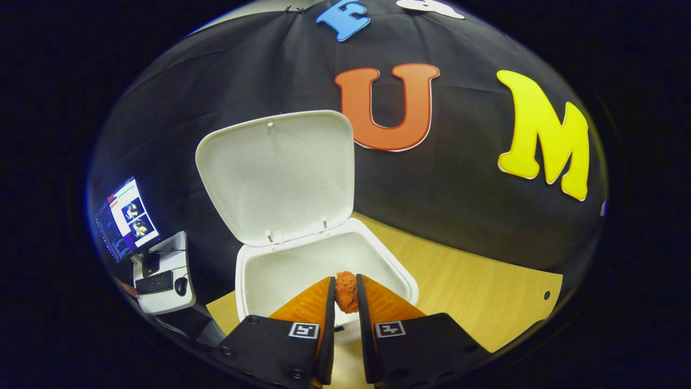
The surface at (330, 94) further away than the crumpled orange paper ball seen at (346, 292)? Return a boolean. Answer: True
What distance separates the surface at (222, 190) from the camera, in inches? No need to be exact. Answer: 7 in.
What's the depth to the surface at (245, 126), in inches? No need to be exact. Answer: 6 in.
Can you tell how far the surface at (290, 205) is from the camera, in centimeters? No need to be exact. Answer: 23 cm.
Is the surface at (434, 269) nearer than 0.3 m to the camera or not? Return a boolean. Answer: False
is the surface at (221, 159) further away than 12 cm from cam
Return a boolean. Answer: True
